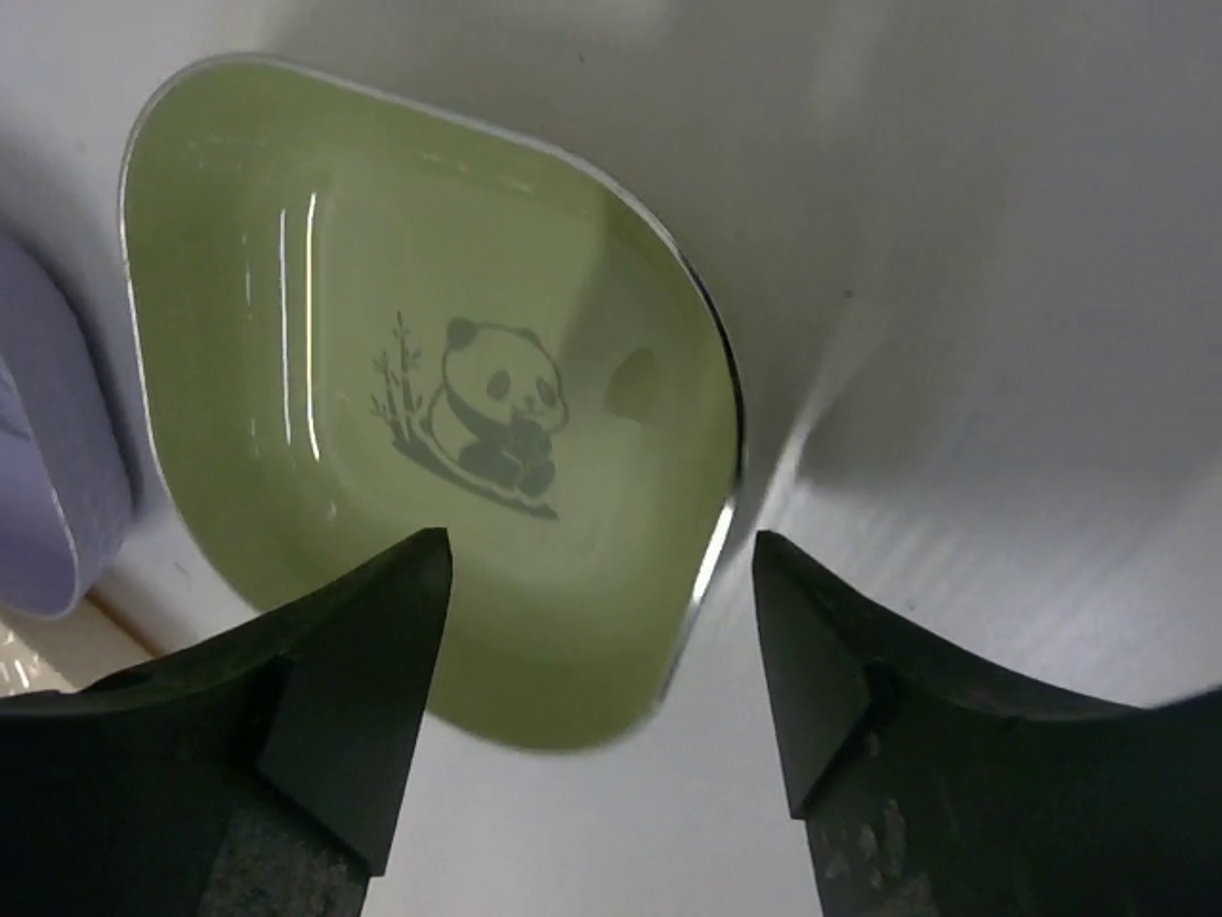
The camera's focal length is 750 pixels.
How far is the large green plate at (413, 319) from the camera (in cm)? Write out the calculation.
Real size ≈ 14.2 cm
Edge pixels: (137, 314), (727, 511)
Apparent size = √((727 − 137)² + (511 − 314)²) = 622 px
Depth = focal length × real size / apparent size = 750 × 14.2 / 622 = 17.1 cm
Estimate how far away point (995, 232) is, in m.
0.124
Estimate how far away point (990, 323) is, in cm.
13.1
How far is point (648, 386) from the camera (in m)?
0.161
